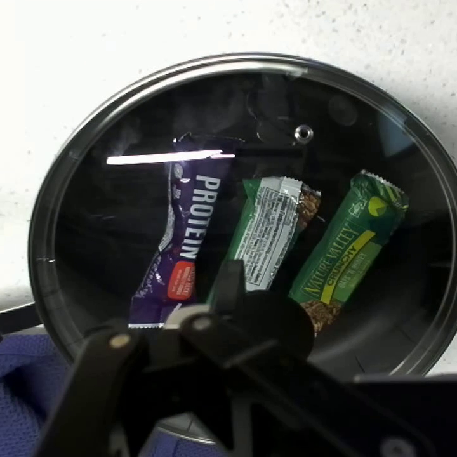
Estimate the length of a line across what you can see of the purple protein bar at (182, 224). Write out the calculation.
True size ≈ 14.0 cm
Edges: (156, 323), (206, 138)
Size in the image = √((206 − 156)² + (323 − 138)²) = 192 px
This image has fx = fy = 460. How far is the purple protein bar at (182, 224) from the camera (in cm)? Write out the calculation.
Distance from the camera = focal length × true size / size in the image = 460 × 14.0 / 192 = 33.5 cm
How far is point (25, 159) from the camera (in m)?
0.318
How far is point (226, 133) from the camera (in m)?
0.313
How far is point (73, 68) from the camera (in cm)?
29.7
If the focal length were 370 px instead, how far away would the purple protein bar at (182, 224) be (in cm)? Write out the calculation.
Distance from the camera = focal length × true size / size in the image = 370 × 14.0 / 192 = 27.0 cm
